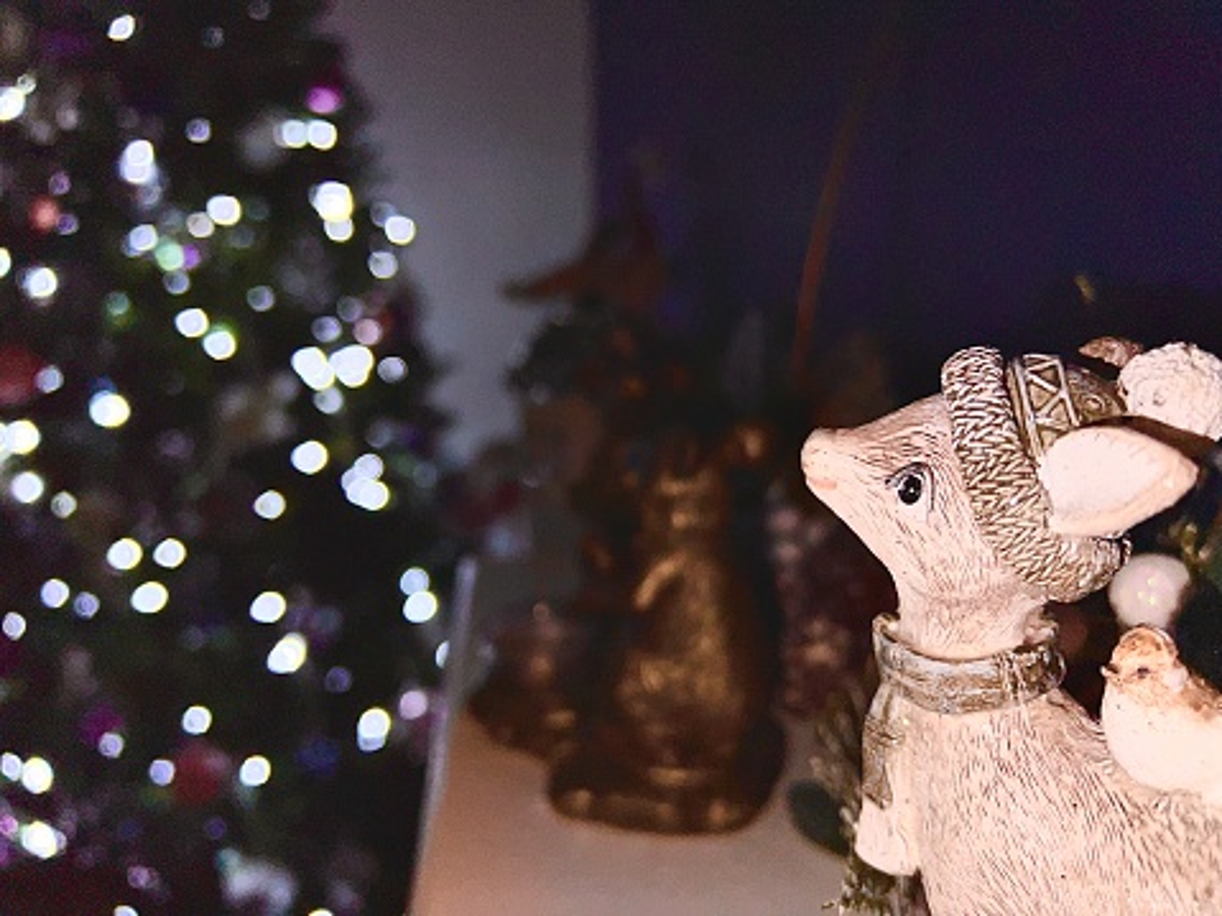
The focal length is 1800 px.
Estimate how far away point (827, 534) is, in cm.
74.7
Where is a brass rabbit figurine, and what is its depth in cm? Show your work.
Location: (682, 677)
Opposite edges: (667, 830), (707, 447)
Apparent size = √((707 − 667)² + (830 − 447)²) = 385 px
Physical size ≈ 14.7 cm
Depth = focal length × physical size / apparent size = 1800 × 14.7 / 385 = 68.7 cm
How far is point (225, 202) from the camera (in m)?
0.81
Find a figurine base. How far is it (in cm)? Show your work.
Location: (667, 787)
Opposite edges: (549, 794), (774, 782)
Apparent size = √((774 − 549)² + (794 − 782)²) = 225 px
Physical size ≈ 8.5 cm
Depth = focal length × physical size / apparent size = 1800 × 8.5 / 225 = 68.0 cm
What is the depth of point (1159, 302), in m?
0.56
